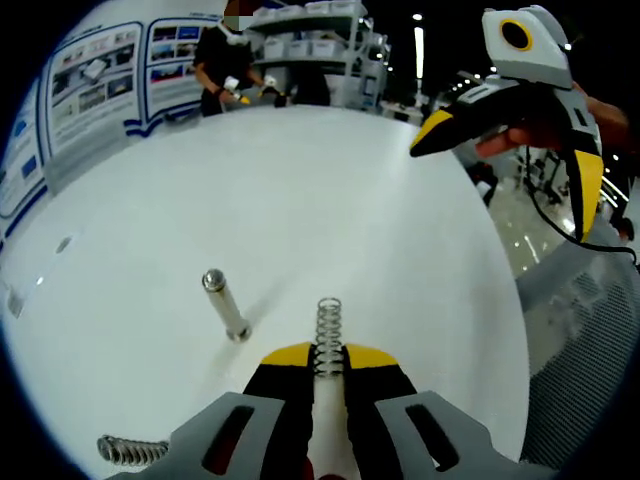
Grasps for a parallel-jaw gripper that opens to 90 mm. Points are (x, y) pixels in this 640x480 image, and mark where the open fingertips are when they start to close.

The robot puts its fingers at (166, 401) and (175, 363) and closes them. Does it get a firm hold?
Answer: No

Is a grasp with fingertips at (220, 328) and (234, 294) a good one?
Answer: Yes

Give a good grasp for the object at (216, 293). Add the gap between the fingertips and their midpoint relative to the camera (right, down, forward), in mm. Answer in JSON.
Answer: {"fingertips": [[218, 335], [234, 288]], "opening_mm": 32, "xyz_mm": [-54, 37, 105]}

